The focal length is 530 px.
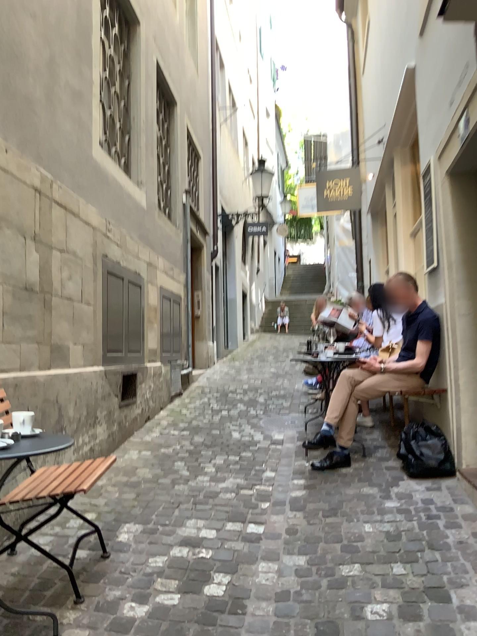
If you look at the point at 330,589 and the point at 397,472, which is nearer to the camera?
the point at 330,589

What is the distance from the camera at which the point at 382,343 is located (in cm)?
476

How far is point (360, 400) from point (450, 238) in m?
1.26

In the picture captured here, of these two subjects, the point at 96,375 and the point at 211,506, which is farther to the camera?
the point at 96,375

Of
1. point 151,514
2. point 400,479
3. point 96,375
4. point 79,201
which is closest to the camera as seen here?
point 151,514

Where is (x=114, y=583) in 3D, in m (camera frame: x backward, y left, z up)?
(-2.28, 0.54, -1.15)

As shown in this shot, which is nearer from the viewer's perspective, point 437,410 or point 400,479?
point 400,479

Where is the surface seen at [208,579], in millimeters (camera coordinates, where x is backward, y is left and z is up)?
(-2324, 135, -1152)

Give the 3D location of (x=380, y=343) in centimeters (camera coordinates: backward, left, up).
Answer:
(-480, -127, -24)

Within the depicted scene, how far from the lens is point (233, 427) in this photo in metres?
4.98

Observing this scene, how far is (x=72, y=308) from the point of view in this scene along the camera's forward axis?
3564 millimetres

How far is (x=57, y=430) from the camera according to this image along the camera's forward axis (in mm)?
3311

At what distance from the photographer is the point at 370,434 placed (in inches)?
175

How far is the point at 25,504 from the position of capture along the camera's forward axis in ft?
7.15

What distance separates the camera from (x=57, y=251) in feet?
11.0

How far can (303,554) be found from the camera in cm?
253

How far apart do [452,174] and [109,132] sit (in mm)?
2832

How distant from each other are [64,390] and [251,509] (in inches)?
54.8

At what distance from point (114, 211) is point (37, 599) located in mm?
3161

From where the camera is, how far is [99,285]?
4.07 m

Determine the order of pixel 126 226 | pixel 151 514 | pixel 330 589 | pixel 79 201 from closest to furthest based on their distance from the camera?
1. pixel 330 589
2. pixel 151 514
3. pixel 79 201
4. pixel 126 226

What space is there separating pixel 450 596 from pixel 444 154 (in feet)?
8.30

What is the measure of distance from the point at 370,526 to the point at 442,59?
2.86 meters
